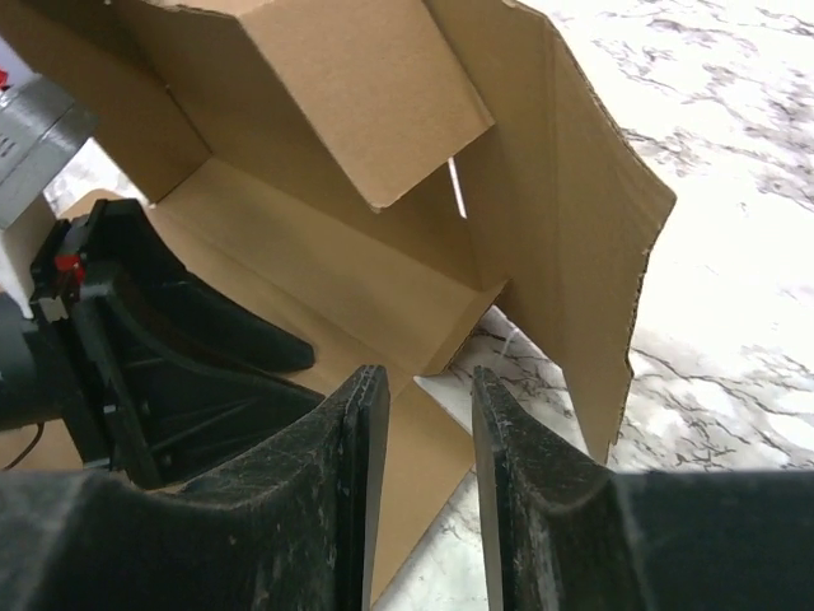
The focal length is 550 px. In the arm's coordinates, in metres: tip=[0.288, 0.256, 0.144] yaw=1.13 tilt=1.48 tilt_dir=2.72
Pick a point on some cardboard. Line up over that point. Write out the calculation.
Cardboard: pixel (224, 127)
Going straight down, the gripper lands at: (481, 506)
Error right in the image ≈ -0.153 m
Error up in the image ≈ 0.231 m
Image right, in the arm's axes = (cos(yaw), sin(yaw)) = (cos(1.13), sin(1.13)) = (0.427, 0.904)
Image up, in the arm's axes = (-sin(yaw), cos(yaw)) = (-0.904, 0.427)
Move = error right × image right + error up × image up = -0.153 × (0.427, 0.904) + 0.231 × (-0.904, 0.427) = (-0.274, -0.040) m
New position = tip + move = (0.288, 0.256) + (-0.274, -0.040) = (0.014, 0.216) m
Distance to move = √((-0.274)² + (-0.040)²) = 0.277 m
Lined up before moving (within 0.02 m)? 0.277 ≥ 0.02, so no
